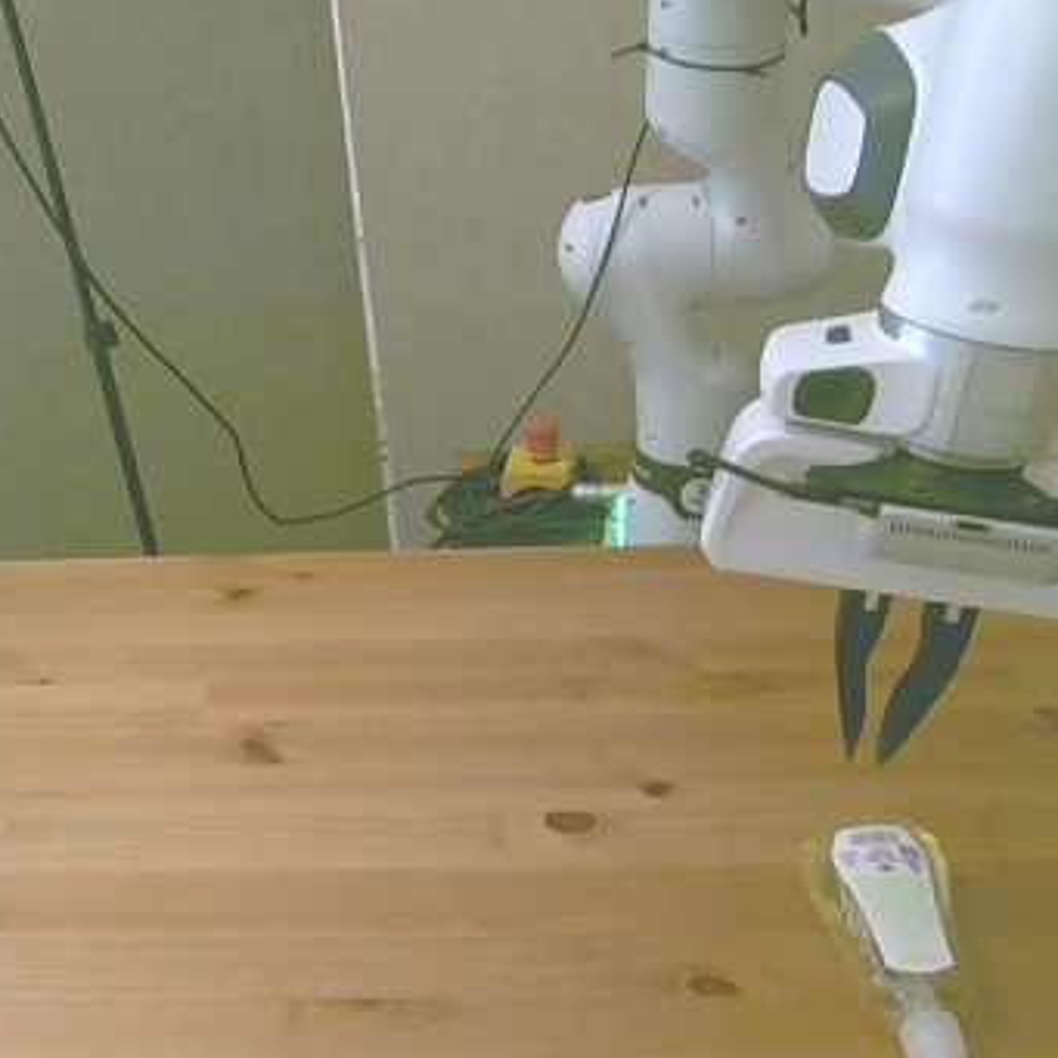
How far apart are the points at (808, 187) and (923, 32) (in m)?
0.079
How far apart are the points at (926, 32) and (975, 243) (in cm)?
9.7
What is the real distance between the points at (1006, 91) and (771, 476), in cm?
17.0
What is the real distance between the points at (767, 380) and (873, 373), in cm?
4.2
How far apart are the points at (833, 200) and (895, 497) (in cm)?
12.8
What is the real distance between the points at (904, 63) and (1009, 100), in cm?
7.5
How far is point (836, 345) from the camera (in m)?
0.507
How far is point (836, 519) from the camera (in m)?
0.535
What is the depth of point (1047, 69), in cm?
41.7
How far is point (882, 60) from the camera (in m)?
0.495
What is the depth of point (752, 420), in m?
0.521
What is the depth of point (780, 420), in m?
0.503
